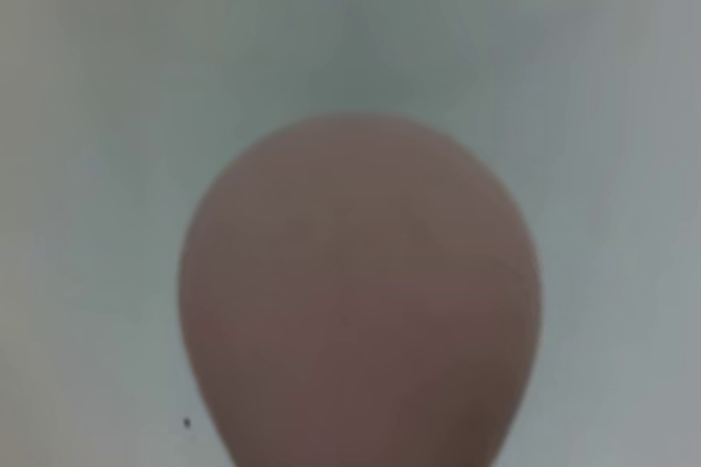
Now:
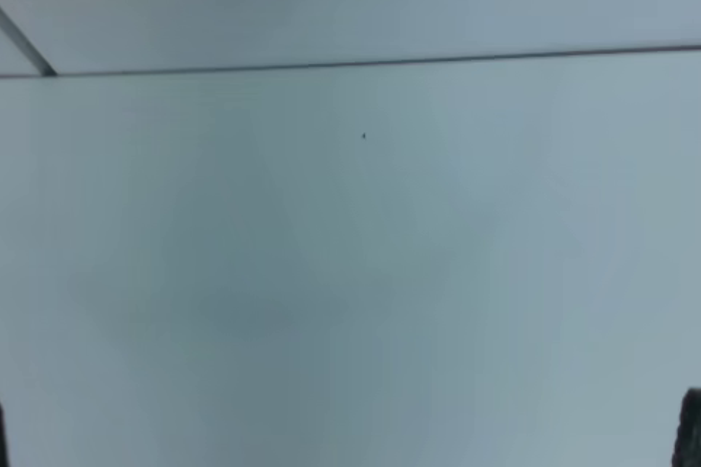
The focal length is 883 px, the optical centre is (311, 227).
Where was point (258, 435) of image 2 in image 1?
[404, 16]
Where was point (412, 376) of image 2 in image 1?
out of view
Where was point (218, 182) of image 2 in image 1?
out of view
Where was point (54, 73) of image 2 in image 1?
out of view
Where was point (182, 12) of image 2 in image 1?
out of view
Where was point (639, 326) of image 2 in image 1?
out of view
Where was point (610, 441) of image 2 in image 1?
out of view
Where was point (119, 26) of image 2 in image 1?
out of view
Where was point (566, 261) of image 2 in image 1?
out of view
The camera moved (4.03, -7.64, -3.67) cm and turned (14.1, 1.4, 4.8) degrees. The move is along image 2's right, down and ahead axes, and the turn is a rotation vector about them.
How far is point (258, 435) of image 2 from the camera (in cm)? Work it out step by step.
Match in image 1: (404, 16)
Lens distortion: small
Corrected for the turn = (404, 16) rotated by (-14.1, -1.4, -4.8) degrees = (371, 231)
Shift in y = 231 - 435 = -204 px
Pixels from centre = 231 - 227 = 4 px
Depth = (focal length * move down - pixels from centre * move ahead) / shift = (883 * (-7.64) - 4 * (-3.67)) / (-204) = (-6746.12 - (-14.68)) / (-204) = -6731.44 / (-204) = 33.0 cm
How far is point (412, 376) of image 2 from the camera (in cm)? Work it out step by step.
Match in image 1: out of view, so can't triangulate
Estimated depth ≈ 33.8 cm
